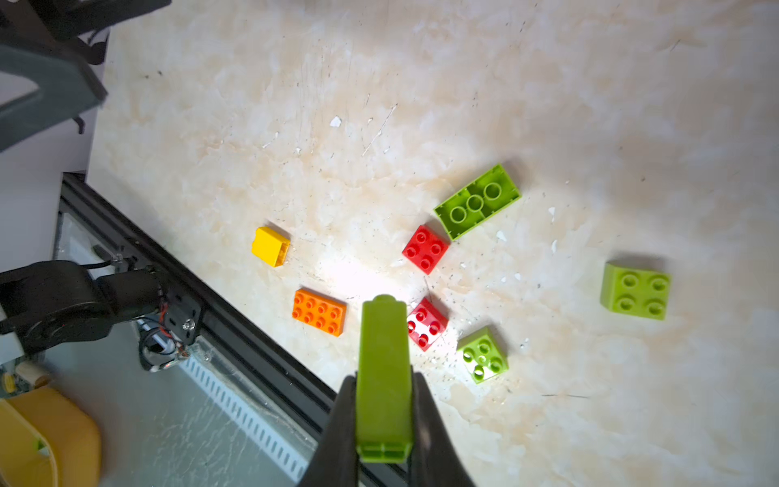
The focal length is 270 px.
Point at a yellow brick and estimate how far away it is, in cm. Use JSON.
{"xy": [269, 247], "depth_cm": 32.2}
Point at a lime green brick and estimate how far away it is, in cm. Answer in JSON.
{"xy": [485, 362], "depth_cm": 23.8}
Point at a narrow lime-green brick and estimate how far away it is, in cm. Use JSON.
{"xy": [385, 433], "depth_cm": 7.1}
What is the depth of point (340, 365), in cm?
31.5
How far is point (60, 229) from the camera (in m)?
0.520
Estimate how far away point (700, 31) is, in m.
0.189
